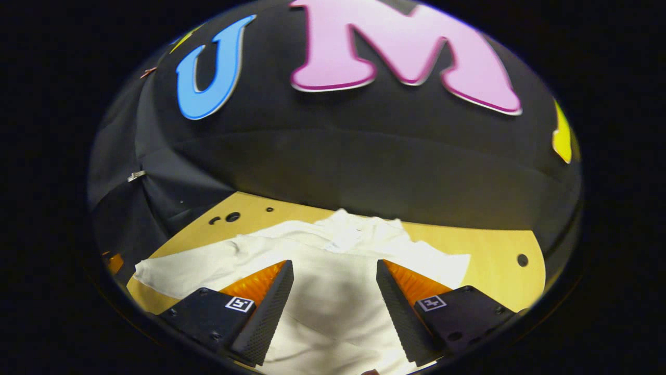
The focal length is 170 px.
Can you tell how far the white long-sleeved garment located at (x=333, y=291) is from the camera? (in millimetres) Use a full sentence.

From where the picture was taken, the white long-sleeved garment located at (x=333, y=291) is about 227 millimetres away.

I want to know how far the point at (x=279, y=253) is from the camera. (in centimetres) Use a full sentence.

From the lens, the point at (x=279, y=253) is about 29.7 centimetres away.

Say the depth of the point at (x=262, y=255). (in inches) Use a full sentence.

The point at (x=262, y=255) sits 11.2 inches from the camera.

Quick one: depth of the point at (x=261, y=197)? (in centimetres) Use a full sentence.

The point at (x=261, y=197) is at a depth of 50.8 centimetres.

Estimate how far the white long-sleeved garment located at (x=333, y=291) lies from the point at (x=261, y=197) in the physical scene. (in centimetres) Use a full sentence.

The estimated distance from the white long-sleeved garment located at (x=333, y=291) to the point at (x=261, y=197) is 40.2 centimetres.

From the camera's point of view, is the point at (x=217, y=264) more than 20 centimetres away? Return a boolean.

true

